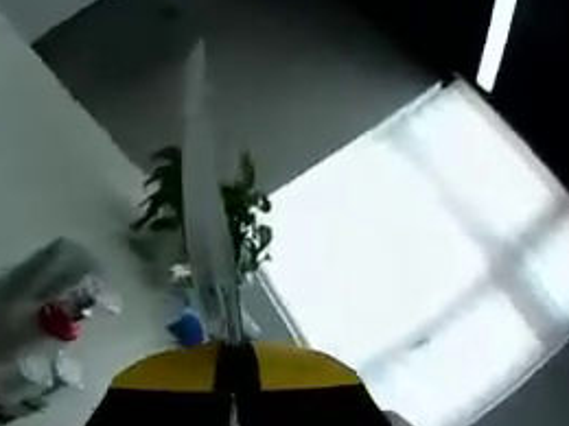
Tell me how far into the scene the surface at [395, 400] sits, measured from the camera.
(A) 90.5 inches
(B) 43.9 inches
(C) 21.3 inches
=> (A)
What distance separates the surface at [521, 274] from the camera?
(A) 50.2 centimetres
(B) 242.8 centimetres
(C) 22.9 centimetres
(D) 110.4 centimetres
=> (B)
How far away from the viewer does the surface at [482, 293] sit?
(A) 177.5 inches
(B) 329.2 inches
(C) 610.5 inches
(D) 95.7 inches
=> (D)
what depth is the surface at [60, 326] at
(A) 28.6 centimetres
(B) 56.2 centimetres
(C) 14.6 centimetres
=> (A)
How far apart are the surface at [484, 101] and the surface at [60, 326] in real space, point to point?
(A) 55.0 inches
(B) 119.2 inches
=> (B)
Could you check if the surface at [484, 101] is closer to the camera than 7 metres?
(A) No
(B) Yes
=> (B)
